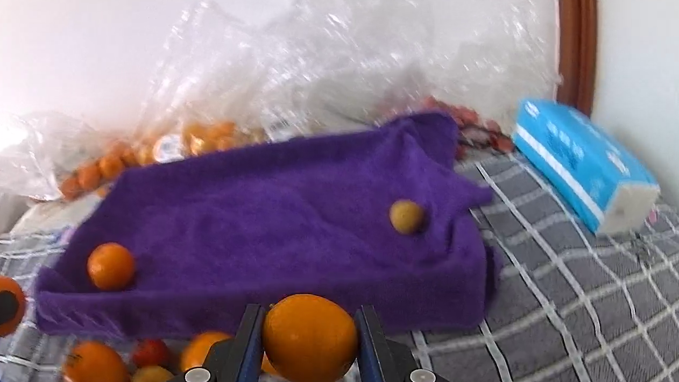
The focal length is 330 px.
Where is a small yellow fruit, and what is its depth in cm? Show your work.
Pixel: (407, 214)
Edges: (389, 211), (423, 223)
Apparent span = sqrt((423 - 389)^2 + (223 - 211)^2) = 36 px
Real span ≈ 2.7 cm
Distance from the camera = focal length * real span / apparent span = 330 * 2.7 / 36 = 24.8 cm
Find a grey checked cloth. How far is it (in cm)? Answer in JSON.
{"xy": [583, 314], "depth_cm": 15.0}
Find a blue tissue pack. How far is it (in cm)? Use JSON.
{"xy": [577, 176], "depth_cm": 21.3}
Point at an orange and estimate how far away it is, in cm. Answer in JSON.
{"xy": [308, 335], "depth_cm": 9.6}
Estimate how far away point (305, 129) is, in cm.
35.8
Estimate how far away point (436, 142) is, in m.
0.321
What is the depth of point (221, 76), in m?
0.395
